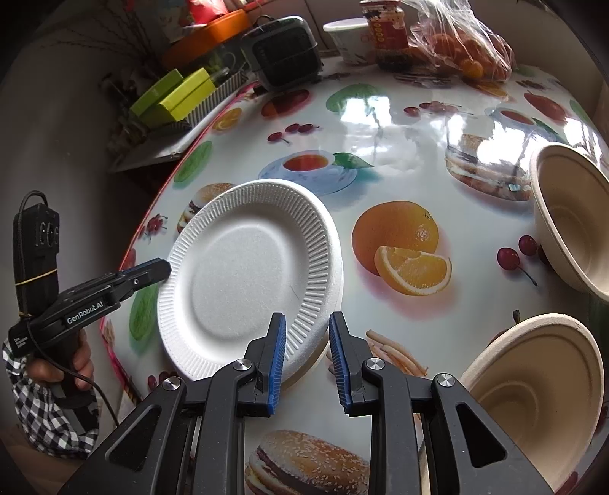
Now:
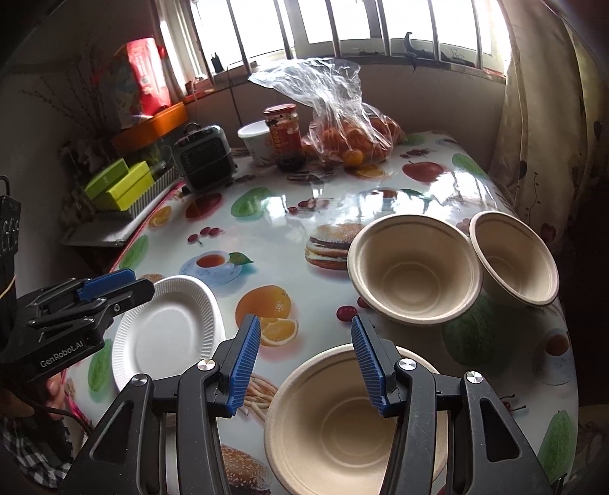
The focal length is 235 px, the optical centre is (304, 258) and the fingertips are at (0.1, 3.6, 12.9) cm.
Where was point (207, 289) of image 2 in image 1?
[312, 197]
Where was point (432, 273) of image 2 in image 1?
[583, 228]
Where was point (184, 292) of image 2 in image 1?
[273, 202]
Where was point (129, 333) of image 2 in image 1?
[184, 264]
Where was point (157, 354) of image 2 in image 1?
[224, 295]
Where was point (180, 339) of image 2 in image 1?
[265, 273]
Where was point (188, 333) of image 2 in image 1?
[279, 264]
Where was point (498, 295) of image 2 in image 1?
out of view
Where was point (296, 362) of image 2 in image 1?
[448, 323]
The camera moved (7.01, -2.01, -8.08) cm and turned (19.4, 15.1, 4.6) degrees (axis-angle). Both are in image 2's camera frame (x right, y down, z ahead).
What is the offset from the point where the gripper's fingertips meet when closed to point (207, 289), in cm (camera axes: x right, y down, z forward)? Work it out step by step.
Match in image 1: (312, 197)
Lens distortion: too large to triangulate
Estimated depth ≈ 24.5 cm
Right of the camera ≈ -10.8 cm
Down from the camera ≈ 3.5 cm
Offset = (right, down, depth) - fingertips = (-10.8, 3.5, 24.5) - (0.1, 3.6, 12.9) = (-10.9, -0.1, 11.6) cm
Between the fingers? no
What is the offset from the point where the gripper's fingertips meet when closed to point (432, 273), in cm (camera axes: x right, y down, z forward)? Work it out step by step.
Match in image 1: (583, 228)
Lens distortion: too large to triangulate
Estimated depth ≈ 23.1 cm
Right of the camera ≈ 14.2 cm
Down from the camera ≈ 1.7 cm
Offset = (right, down, depth) - fingertips = (14.2, 1.7, 23.1) - (0.1, 3.6, 12.9) = (14.1, -1.9, 10.2) cm
Between the fingers? no
